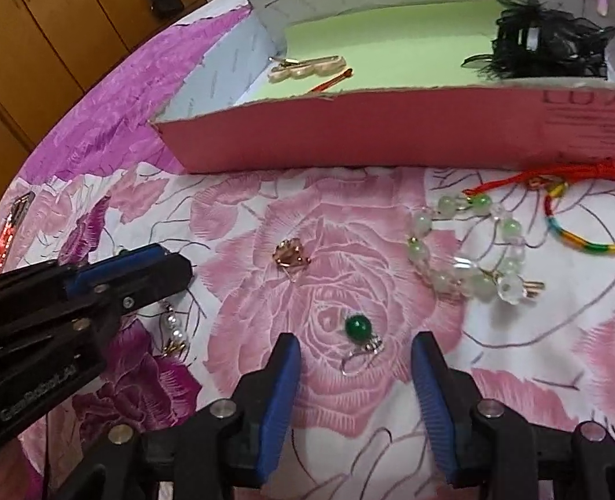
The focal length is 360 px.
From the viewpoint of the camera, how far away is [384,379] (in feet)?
0.37

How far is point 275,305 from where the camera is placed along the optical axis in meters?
0.15

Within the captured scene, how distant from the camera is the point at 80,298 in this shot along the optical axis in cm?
11.6

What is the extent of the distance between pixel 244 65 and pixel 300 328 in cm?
23.1

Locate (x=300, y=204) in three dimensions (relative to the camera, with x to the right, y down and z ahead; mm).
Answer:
(-4, -22, 171)

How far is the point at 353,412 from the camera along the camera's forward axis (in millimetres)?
109

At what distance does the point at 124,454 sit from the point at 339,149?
0.15 meters

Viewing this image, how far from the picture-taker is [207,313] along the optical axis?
0.16 metres

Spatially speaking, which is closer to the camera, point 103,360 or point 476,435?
point 476,435

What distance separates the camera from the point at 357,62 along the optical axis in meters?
0.23

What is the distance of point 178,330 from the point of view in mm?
157

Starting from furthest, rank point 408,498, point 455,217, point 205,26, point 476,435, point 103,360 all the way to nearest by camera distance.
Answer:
point 205,26, point 455,217, point 103,360, point 408,498, point 476,435

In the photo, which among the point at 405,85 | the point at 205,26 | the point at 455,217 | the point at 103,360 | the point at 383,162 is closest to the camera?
the point at 103,360

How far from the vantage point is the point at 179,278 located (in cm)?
16.1

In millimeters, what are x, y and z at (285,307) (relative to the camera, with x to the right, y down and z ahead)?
(-9, 23, 144)

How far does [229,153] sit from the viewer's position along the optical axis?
19.2 centimetres

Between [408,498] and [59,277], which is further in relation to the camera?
[59,277]

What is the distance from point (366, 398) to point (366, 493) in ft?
0.11

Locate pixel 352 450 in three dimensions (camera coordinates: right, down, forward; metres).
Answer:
(0.013, 0.064, 0.100)

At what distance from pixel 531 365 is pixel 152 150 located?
0.920ft

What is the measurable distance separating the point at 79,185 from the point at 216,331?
0.876 ft

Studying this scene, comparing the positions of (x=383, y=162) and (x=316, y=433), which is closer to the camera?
(x=316, y=433)

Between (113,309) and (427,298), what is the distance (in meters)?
0.12
